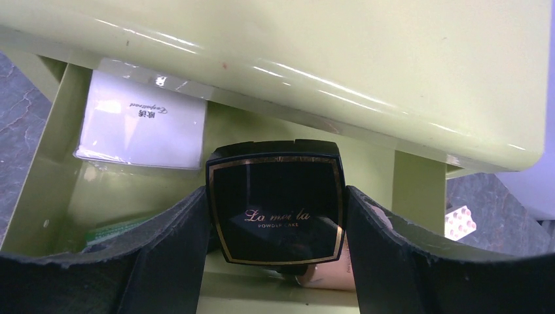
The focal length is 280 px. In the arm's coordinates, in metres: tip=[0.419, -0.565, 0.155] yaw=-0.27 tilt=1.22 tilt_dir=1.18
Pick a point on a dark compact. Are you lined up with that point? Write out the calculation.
Dark compact: at (277, 196)
Spot straight below the gripper: (278, 193)
Offset right in the picture ~ -0.006 m
Offset up in the picture ~ -0.005 m
Picture right, in the arm's axes = (cos(yaw), sin(yaw)) = (cos(-0.27), sin(-0.27)) = (0.964, -0.267)
Picture up, in the arm's axes = (-sin(yaw), cos(yaw)) = (0.267, 0.964)
Move = offset right * picture right + offset up * picture up = -0.006 * (0.964, -0.267) + (-0.005) * (0.267, 0.964) = (-0.007, -0.003) m
New position = tip + move = (0.419, -0.565) + (-0.007, -0.003) = (0.412, -0.568) m
Distance to move = sqrt((-0.007)**2 + (-0.003)**2) = 0.008 m
Lined up (within 0.02 m)? 0.008 < 0.02, so yes
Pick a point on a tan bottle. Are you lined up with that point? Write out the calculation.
Tan bottle: at (327, 275)
Spot straight below the gripper: (278, 193)
Offset right in the picture ~ 0.041 m
Offset up in the picture ~ -0.043 m
Picture right, in the arm's axes = (cos(yaw), sin(yaw)) = (cos(-0.27), sin(-0.27)) = (0.964, -0.267)
Picture up, in the arm's axes = (-sin(yaw), cos(yaw)) = (0.267, 0.964)
Move = offset right * picture right + offset up * picture up = 0.041 * (0.964, -0.267) + (-0.043) * (0.267, 0.964) = (0.028, -0.052) m
New position = tip + move = (0.419, -0.565) + (0.028, -0.052) = (0.447, -0.617) m
Distance to move = sqrt(0.028**2 + (-0.052)**2) = 0.059 m
Lined up (within 0.02 m)? 0.059 >= 0.02, so no
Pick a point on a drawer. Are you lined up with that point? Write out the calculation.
Drawer: at (52, 170)
Spot straight below the gripper: (278, 193)
Offset right in the picture ~ -0.109 m
Offset up in the picture ~ 0.008 m
Picture right, in the arm's axes = (cos(yaw), sin(yaw)) = (cos(-0.27), sin(-0.27)) = (0.964, -0.267)
Picture up, in the arm's axes = (-sin(yaw), cos(yaw)) = (0.267, 0.964)
Move = offset right * picture right + offset up * picture up = -0.109 * (0.964, -0.267) + 0.008 * (0.267, 0.964) = (-0.103, 0.037) m
New position = tip + move = (0.419, -0.565) + (-0.103, 0.037) = (0.316, -0.528) m
Distance to move = sqrt((-0.103)**2 + 0.037**2) = 0.109 m
Lined up (within 0.02 m)? 0.109 >= 0.02, so no
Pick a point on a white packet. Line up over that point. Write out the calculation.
White packet: at (141, 121)
Spot straight below the gripper: (278, 193)
Offset right in the picture ~ -0.071 m
Offset up in the picture ~ 0.033 m
Picture right, in the arm's axes = (cos(yaw), sin(yaw)) = (cos(-0.27), sin(-0.27)) = (0.964, -0.267)
Picture up, in the arm's axes = (-sin(yaw), cos(yaw)) = (0.267, 0.964)
Move = offset right * picture right + offset up * picture up = -0.071 * (0.964, -0.267) + 0.033 * (0.267, 0.964) = (-0.060, 0.051) m
New position = tip + move = (0.419, -0.565) + (-0.060, 0.051) = (0.359, -0.514) m
Distance to move = sqrt((-0.060)**2 + 0.051**2) = 0.079 m
Already lined up (within 0.02 m)? 0.079 >= 0.02, so no
